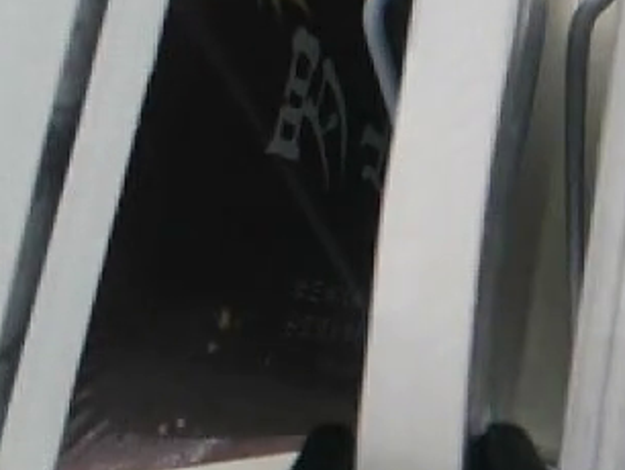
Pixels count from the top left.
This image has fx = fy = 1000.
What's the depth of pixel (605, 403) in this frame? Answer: 4.7 in
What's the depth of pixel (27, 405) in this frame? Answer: 6.3 in
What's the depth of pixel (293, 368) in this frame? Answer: 8.5 in
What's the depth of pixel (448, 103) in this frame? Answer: 3.7 in
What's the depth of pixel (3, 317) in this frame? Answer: 6.5 in
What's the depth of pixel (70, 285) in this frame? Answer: 6.3 in
